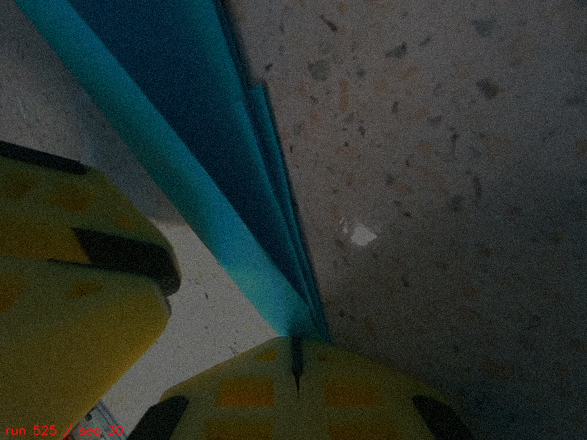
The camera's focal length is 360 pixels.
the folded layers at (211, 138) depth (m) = 0.079
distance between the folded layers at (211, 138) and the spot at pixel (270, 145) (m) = 0.015
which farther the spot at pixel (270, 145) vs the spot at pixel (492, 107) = spot at pixel (270, 145)
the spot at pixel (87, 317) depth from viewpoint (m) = 0.065
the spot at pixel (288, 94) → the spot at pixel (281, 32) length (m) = 0.011
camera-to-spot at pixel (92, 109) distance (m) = 0.128
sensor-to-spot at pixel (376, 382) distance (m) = 0.068
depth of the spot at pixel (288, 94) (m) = 0.068
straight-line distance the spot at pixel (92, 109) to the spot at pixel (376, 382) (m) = 0.128
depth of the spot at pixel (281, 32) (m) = 0.064
